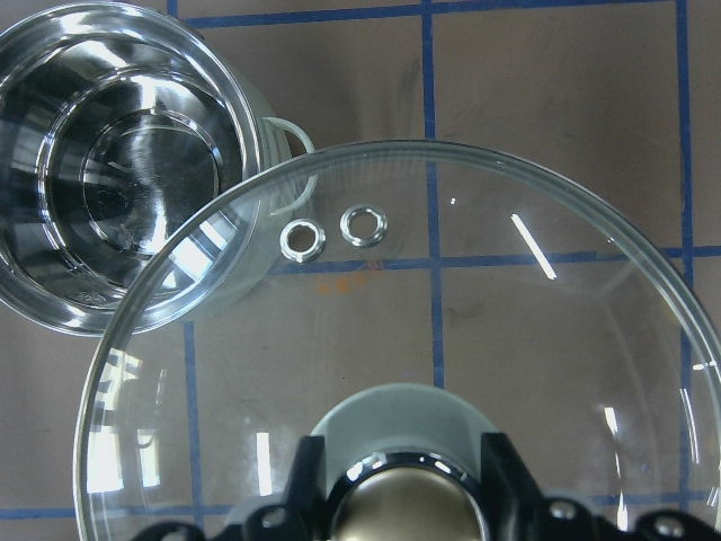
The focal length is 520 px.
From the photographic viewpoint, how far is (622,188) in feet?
1.60

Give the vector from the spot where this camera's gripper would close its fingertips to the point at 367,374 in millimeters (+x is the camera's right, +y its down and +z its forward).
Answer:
(-10, 37, 309)

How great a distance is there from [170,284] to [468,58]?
14.90 inches

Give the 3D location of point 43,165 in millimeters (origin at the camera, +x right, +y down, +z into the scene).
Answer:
(-272, -86, 435)

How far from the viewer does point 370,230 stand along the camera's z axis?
0.782 feet

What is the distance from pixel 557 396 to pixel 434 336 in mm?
116

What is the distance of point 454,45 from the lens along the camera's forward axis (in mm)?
486

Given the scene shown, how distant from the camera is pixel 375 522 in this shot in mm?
130

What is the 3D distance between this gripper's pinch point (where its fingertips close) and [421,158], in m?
0.12

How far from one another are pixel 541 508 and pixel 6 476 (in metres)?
0.60

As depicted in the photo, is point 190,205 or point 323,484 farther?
point 190,205

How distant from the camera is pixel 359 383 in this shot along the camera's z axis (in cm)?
42.0

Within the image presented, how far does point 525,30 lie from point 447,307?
26.7cm

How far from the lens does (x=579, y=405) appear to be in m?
0.43

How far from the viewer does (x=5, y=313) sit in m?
0.52

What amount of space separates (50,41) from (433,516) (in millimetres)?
427

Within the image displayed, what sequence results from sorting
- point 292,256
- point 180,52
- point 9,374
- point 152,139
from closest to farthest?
point 292,256
point 180,52
point 152,139
point 9,374

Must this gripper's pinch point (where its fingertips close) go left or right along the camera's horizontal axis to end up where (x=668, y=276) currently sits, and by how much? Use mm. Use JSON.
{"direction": "right", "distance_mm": 100}

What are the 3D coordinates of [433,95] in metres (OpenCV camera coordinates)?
(0.062, -0.162, 0.490)

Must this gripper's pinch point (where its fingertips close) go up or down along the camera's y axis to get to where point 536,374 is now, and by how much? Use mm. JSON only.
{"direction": "down", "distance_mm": 33}

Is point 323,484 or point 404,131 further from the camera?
point 404,131

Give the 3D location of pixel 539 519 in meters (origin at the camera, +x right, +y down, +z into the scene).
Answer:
(0.036, 0.053, 0.109)

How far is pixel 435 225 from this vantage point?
46.1 cm

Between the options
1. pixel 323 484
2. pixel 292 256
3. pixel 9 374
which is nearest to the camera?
pixel 323 484

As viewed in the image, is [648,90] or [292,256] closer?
[292,256]

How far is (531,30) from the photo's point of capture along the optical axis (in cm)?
48.3

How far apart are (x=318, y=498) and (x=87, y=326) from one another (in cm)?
32.1
